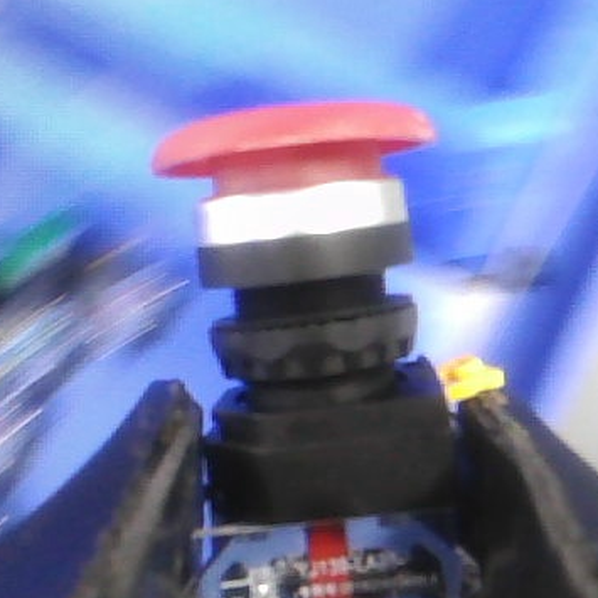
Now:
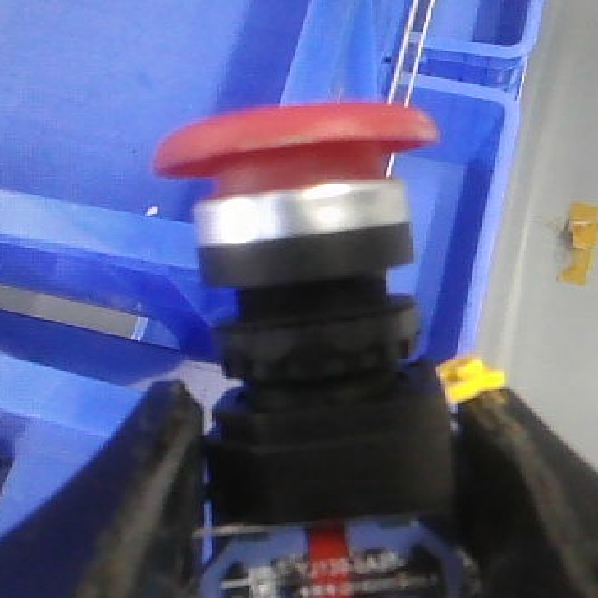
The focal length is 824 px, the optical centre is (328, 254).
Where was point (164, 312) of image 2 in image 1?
hidden
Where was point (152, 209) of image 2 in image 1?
hidden
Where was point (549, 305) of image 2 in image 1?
out of view
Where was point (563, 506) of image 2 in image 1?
on the gripper
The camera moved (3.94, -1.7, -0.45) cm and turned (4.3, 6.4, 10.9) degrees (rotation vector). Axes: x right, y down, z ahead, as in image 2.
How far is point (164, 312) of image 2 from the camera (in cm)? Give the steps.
Match in image 1: hidden, so can't triangulate
Estimated depth ≈ 34.3 cm
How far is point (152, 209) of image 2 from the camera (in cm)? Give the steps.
Match in image 1: hidden, so can't triangulate
Estimated depth ≈ 44.4 cm
